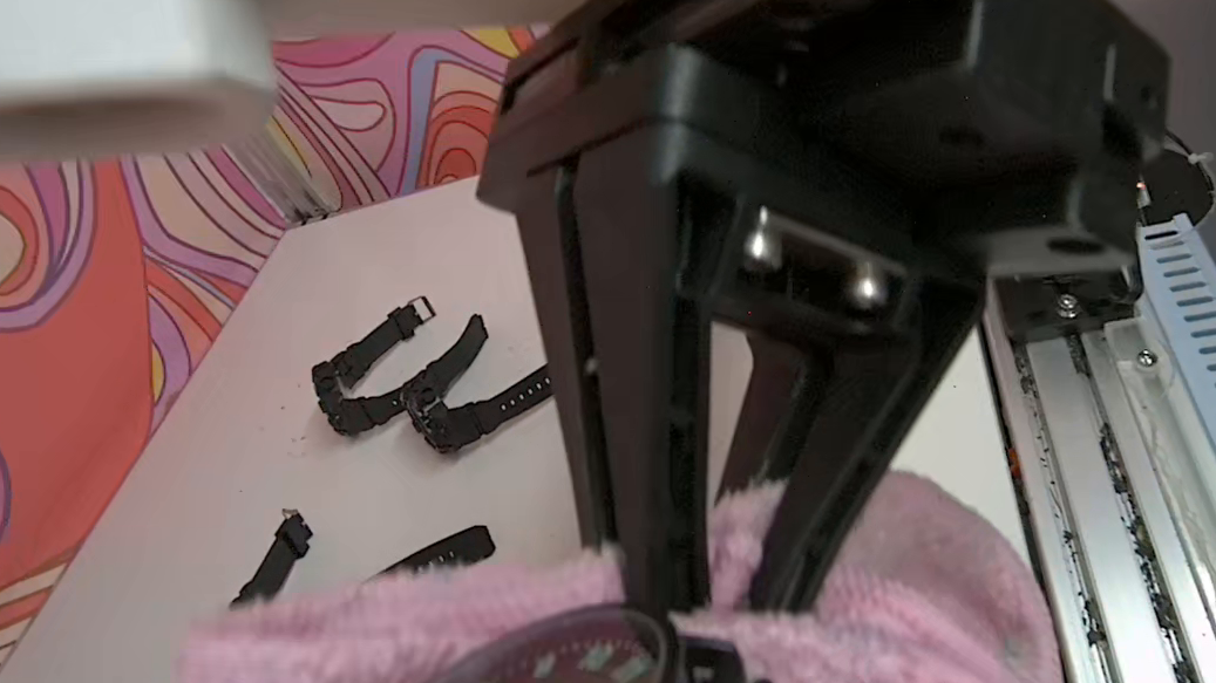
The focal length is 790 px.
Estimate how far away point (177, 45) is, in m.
0.077
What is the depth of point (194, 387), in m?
0.723
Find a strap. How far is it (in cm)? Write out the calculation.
Location: (334, 373)
Opposite edges: (316, 387), (432, 306)
Size in the image = sqrt((432 - 316)**2 + (387 - 306)**2) = 141 px
True size ~ 11.3 cm
Depth = focal length * true size / size in the image = 790 * 11.3 / 141 = 63.3 cm
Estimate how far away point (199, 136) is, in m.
0.094
